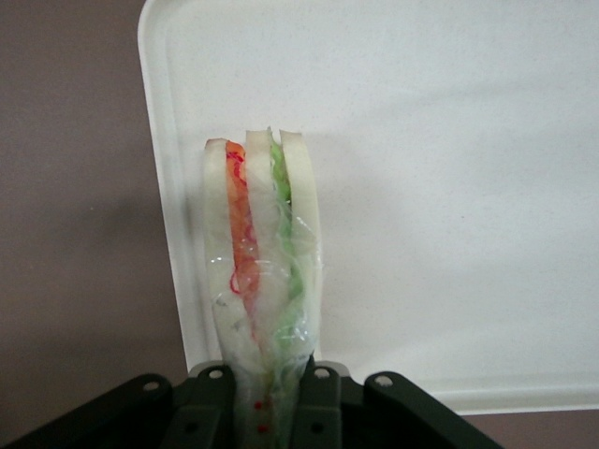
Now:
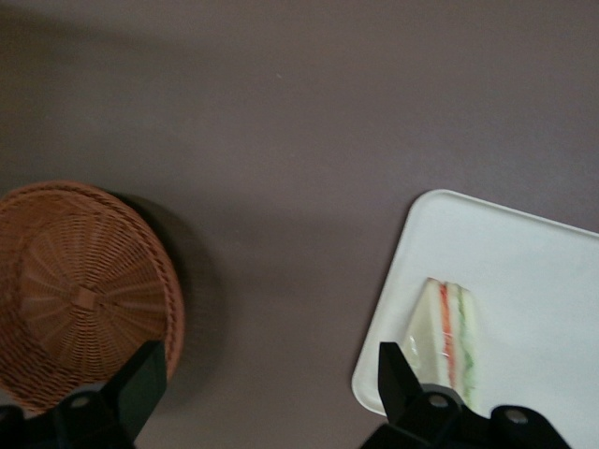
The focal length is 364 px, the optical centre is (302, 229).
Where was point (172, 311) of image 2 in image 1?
out of view
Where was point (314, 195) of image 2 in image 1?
out of view
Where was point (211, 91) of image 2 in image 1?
out of view
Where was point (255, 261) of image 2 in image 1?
out of view
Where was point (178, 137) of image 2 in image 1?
out of view
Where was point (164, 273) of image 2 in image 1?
out of view
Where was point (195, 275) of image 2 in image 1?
out of view
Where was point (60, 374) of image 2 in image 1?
out of view
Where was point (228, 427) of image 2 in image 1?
out of view
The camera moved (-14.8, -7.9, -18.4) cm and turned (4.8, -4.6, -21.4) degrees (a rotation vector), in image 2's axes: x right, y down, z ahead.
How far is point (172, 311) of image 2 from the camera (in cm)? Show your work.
In image 1: out of view, so can't triangulate
Depth ≈ 39.4 cm
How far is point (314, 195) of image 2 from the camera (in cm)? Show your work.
In image 1: out of view, so can't triangulate
Depth ≈ 41.5 cm
